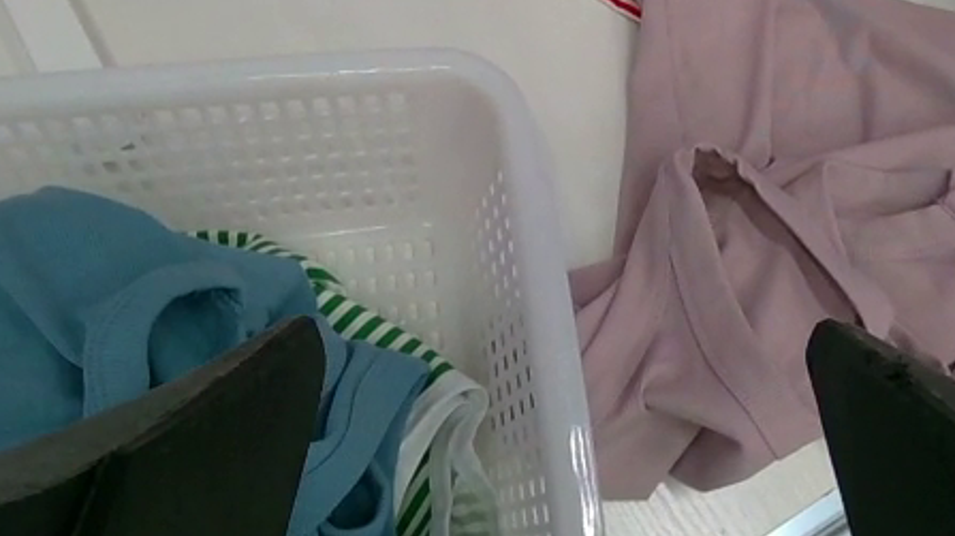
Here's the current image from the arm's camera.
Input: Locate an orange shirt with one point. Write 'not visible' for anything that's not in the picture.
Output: not visible
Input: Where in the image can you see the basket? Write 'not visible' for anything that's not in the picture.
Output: (541, 272)
